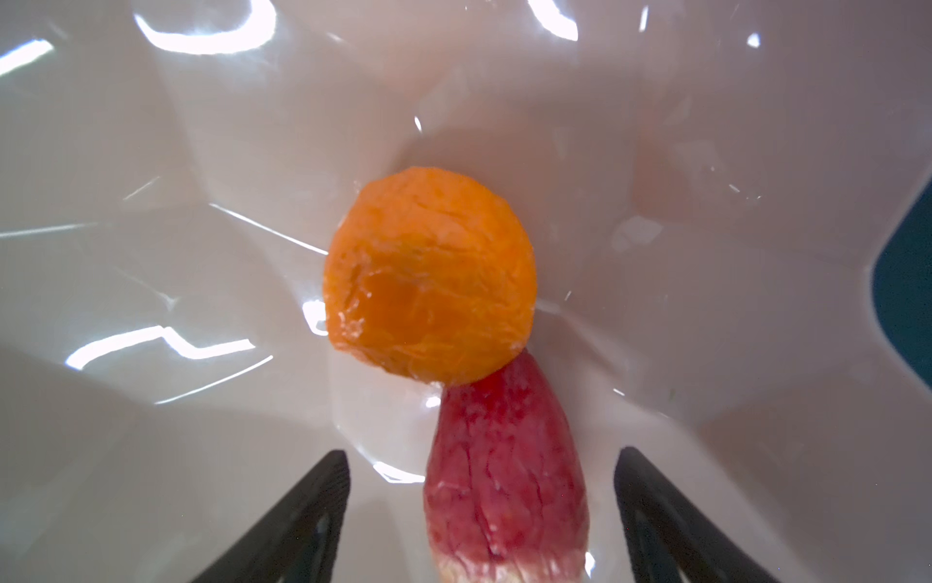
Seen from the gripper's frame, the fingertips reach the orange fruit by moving 10 millimetres to the left, 54 millimetres up and 7 millimetres forward.
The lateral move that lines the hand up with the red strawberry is 8 millimetres to the right.
